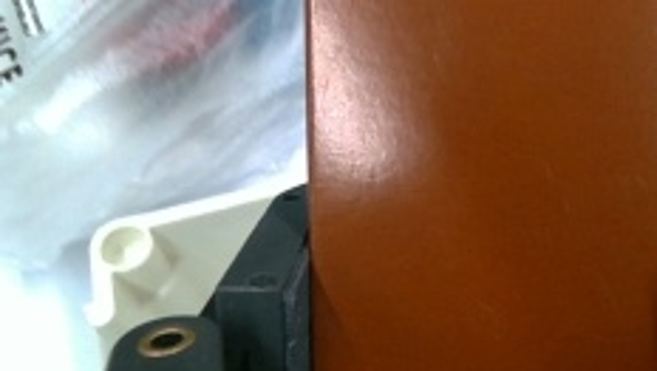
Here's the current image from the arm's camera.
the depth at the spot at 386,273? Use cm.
Estimated at 7.8 cm.
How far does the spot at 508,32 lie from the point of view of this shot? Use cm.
Estimated at 7.5 cm.
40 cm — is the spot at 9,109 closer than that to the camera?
Yes
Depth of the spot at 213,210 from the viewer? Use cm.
Roughly 22.7 cm from the viewpoint.
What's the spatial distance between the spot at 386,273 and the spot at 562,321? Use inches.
Just about 0.9 in.
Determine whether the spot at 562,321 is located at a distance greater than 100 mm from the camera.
No
